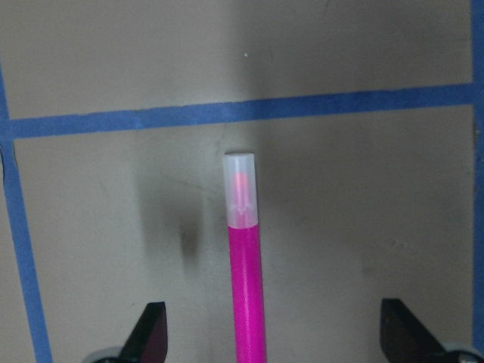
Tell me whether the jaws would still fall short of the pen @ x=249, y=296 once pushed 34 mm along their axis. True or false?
false
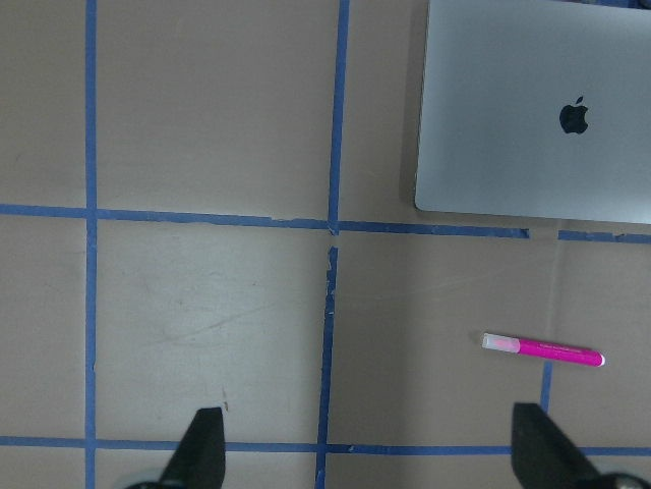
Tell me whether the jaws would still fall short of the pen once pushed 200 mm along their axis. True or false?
true
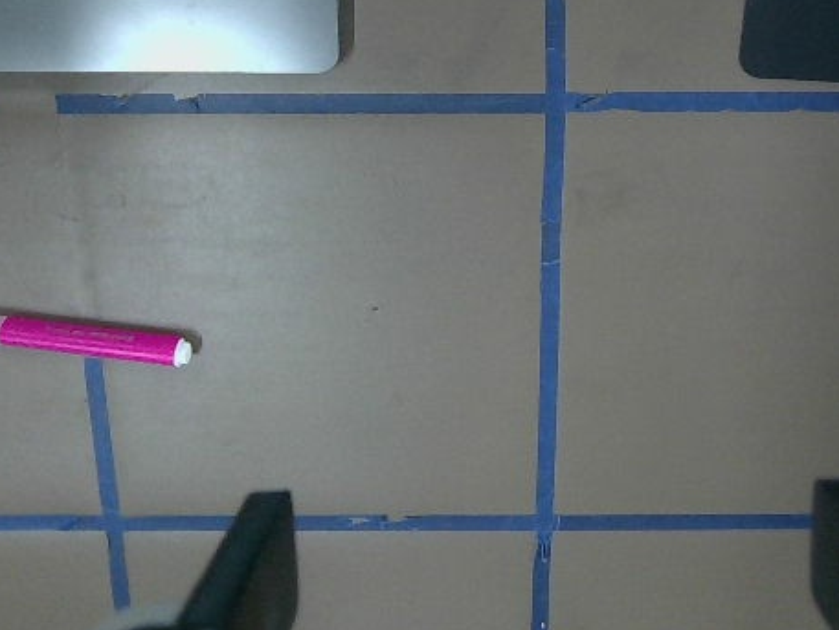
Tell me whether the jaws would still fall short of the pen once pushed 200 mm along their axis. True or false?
true
